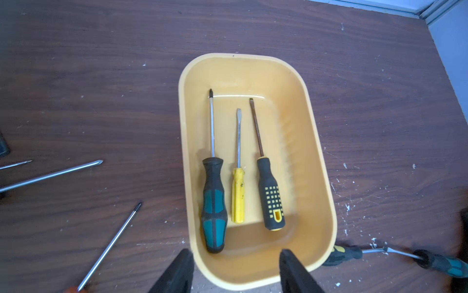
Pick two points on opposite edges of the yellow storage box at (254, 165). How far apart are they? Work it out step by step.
True span ≈ 16.5 cm
Edges: (184, 180), (322, 151)
Span in the image = √((322 − 184)² + (180 − 151)²) = 141 px
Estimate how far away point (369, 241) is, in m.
0.27
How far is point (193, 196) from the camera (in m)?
0.17
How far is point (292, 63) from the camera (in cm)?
32.2
